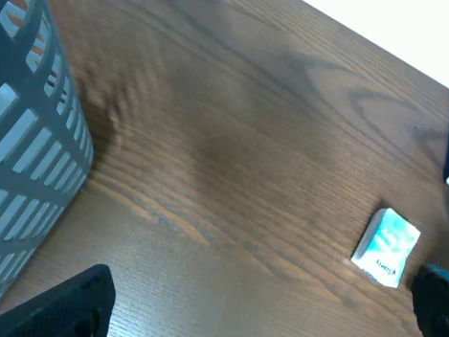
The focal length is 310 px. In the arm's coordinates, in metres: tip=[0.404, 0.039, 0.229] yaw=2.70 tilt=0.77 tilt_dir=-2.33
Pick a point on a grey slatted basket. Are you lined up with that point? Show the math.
Grey slatted basket: at (21, 135)
Where the gripper would land if lowered straight down: (192, 264)
Gap right in the image ≈ -0.116 m
Gap up in the image ≈ 0.076 m
Image right, in the arm's axes = (cos(yaw), sin(yaw)) = (cos(2.70), sin(2.70)) = (-0.904, 0.427)
Image up, in the arm's axes = (-sin(yaw), cos(yaw)) = (-0.427, -0.904)
Move = gap right * image right + gap up * image up = -0.116 * (-0.904, 0.427) + 0.076 * (-0.427, -0.904) = (0.072, -0.118) m
Goal = tip + move = (0.404, 0.039) + (0.072, -0.118) = (0.476, -0.079) m
Distance to move = sqrt(0.072^2 + (-0.118)^2) = 0.138 m
Lined up (within 0.02 m)? 0.138 >= 0.02, so no
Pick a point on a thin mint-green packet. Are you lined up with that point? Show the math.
Thin mint-green packet: at (391, 235)
Where the gripper would land if lowered straight down: (192, 264)
Gap right in the image ≈ 0.215 m
Gap up in the image ≈ 0.033 m
Image right, in the arm's axes = (cos(yaw), sin(yaw)) = (cos(2.70), sin(2.70)) = (-0.904, 0.427)
Image up, in the arm's axes = (-sin(yaw), cos(yaw)) = (-0.427, -0.904)
Move = gap right * image right + gap up * image up = 0.215 * (-0.904, 0.427) + 0.033 * (-0.427, -0.904) = (-0.208, 0.062) m
Goal = tip + move = (0.404, 0.039) + (-0.208, 0.062) = (0.196, 0.101) m
Distance to move = sqrt((-0.208)^2 + 0.062^2) = 0.217 m
Lined up (within 0.02 m)? 0.217 >= 0.02, so no
